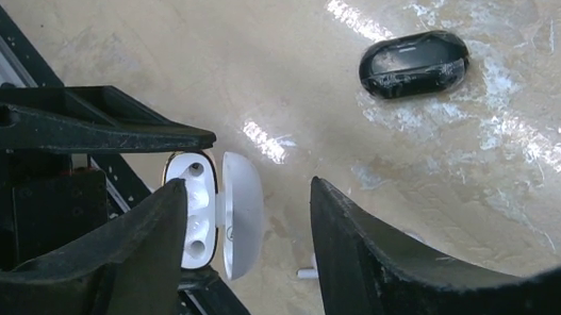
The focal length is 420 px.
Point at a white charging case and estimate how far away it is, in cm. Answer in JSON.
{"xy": [234, 209], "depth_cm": 16.4}
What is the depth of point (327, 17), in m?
0.318
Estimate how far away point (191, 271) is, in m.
0.180
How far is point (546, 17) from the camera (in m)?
0.249
